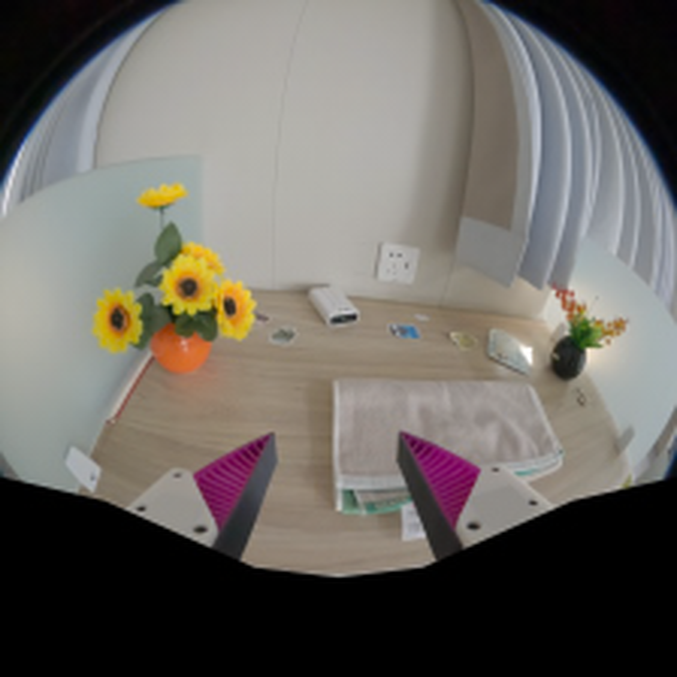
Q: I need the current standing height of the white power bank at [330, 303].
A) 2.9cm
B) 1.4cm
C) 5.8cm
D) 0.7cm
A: A) 2.9cm
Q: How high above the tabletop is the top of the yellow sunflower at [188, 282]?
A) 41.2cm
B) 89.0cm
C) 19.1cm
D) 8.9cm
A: C) 19.1cm
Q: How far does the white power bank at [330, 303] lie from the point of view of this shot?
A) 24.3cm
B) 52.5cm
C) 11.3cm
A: B) 52.5cm
